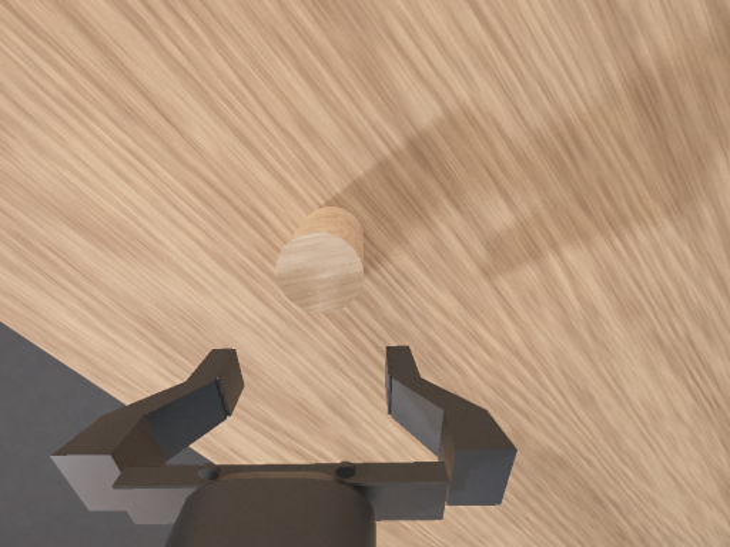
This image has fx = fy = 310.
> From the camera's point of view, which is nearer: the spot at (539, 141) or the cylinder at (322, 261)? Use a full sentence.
From the camera's viewpoint, the closer of the spot at (539, 141) and the cylinder at (322, 261) is the cylinder at (322, 261).
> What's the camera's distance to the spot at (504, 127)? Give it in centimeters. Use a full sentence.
From the viewpoint of this photo, the spot at (504, 127) is 13.2 cm away.
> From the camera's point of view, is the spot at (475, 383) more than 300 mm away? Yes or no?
No.
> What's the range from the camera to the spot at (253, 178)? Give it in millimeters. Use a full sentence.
The camera sees the spot at (253, 178) at a depth of 140 mm.
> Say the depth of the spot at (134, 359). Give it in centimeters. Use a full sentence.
The estimated depth of the spot at (134, 359) from the camera is 17.7 cm.
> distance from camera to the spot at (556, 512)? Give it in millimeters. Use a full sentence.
In camera coordinates, the spot at (556, 512) has a depth of 230 mm.
